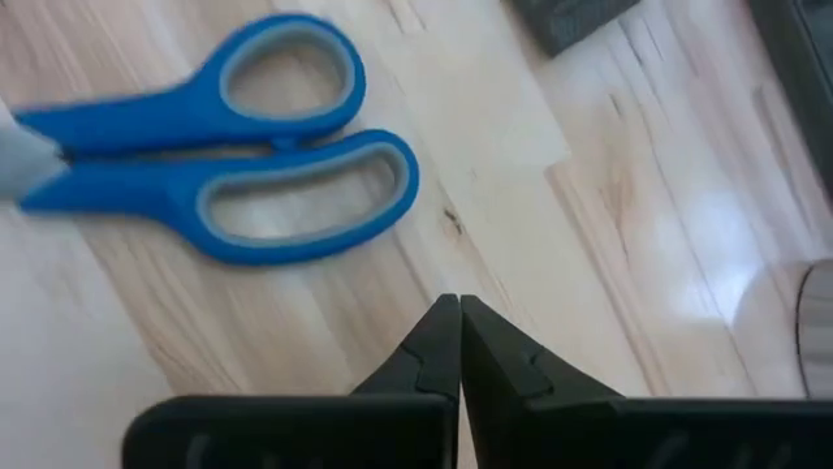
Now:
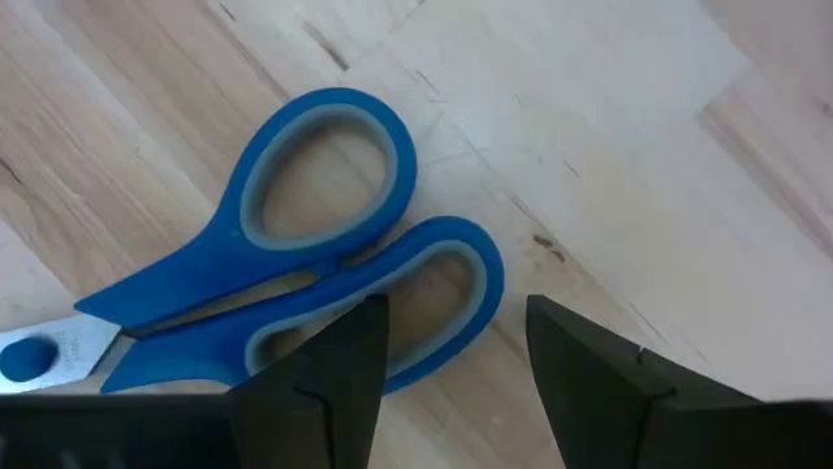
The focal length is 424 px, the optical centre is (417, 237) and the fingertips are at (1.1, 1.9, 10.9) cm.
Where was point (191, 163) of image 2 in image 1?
[191, 47]
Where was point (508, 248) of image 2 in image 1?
[426, 211]
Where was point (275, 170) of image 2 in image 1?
[255, 59]
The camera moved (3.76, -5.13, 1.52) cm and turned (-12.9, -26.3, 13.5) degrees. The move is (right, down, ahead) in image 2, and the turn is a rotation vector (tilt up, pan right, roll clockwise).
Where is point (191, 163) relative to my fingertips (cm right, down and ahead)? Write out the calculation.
Same point in image 1: (191, 47)
Lens distortion: small
With the camera's turn undone = (191, 47) rotated by (12.9, 26.3, -13.5) degrees = (345, -6)
Disparity in y = -6 − 163 = -169 px
Pixels from centre = -6 − 237 = -243 px
Depth = (focal length × move down − pixels from centre × move ahead) / disparity = (424 × (-5.13) − (-243) × 1.52) / (-169) = (-2175.12 − (-369.36)) / (-169) = -1805.76 / (-169) = 10.7 cm
Right of the camera = (x − centre x) × depth / focal length = (191 − 417) × 10.7 / 424 = -5.7 cm
Down from the camera = (y − centre y) × depth / focal length = (163 − 237) × 10.7 / 424 = -1.9 cm
Offset = (right, down, depth) − fingertips = (-5.7, -1.9, 10.7) − (1.1, 1.9, 10.9) = (-6.8, -3.8, -0.2) cm
Would the fingertips close on that exact spot? no
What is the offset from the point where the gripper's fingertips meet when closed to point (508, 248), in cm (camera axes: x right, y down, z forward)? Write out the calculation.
Same point in image 1: (426, 211)
Lens distortion: small
With the camera's turn undone = (426, 211) rotated by (12.9, 26.3, -13.5) degrees = (621, 74)
Disparity in y = 74 − 248 = -174 px
Pixels from centre = 74 − 237 = -163 px
Depth = (focal length × move down − pixels from centre × move ahead) / disparity = (424 × (-5.13) − (-163) × 1.52) / (-174) = (-2175.12 − (-247.76)) / (-174) = -1927.36 / (-174) = 11.1 cm
Right of the camera = (x − centre x) × depth / focal length = (508 − 417) × 11.1 / 424 = 2.4 cm
Down from the camera = (y − centre y) × depth / focal length = (248 − 237) × 11.1 / 424 = 0.3 cm
Offset = (right, down, depth) − fingertips = (2.4, 0.3, 11.1) − (1.1, 1.9, 10.9) = (1.3, -1.6, 0.2) cm
Would the fingertips close on that exact spot? maybe
